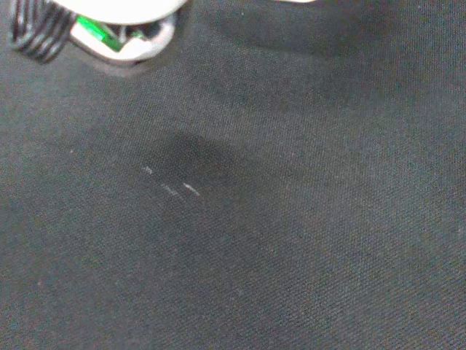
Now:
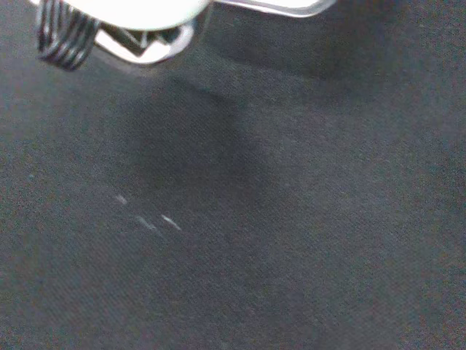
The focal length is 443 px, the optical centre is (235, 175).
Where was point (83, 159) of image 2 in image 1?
[114, 136]
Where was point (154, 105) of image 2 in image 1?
[174, 87]
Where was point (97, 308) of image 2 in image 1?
[131, 261]
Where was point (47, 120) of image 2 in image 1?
[82, 103]
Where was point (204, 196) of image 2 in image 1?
[219, 166]
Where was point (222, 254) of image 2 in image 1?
[236, 215]
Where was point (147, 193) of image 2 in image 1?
[170, 164]
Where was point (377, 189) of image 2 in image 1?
[374, 156]
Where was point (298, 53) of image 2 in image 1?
[303, 37]
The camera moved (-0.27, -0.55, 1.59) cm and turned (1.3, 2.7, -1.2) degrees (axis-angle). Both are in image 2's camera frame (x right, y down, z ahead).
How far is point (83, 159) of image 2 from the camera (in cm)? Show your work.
Same point in image 1: (114, 136)
Lens distortion: small
With the camera's turn undone = (114, 136) rotated by (-1.3, -2.7, 1.2) degrees = (92, 143)
Parallax in y = 143 - 159 = -16 px
Pixels from centre = 143 - 175 = -32 px
Depth = (focal length · move down - pixels from centre · move ahead) / parallax = (443 · (-0.55) - (-32) · 1.59) / (-16) = (-243.65 - (-50.88)) / (-16) = -192.77 / (-16) = 12.0 cm
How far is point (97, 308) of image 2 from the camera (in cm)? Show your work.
Same point in image 1: (131, 261)
Lens distortion: small
With the camera's turn undone = (131, 261) rotated by (-1.3, -2.7, 1.2) degrees = (106, 270)
Parallax in y = 270 - 308 = -38 px
Pixels from centre = 270 - 175 = 95 px
Depth = (focal length · move down - pixels from centre · move ahead) / parallax = (443 · (-0.55) - 95 · 1.59) / (-38) = (-243.65 - 151.05) / (-38) = -394.7 / (-38) = 10.4 cm
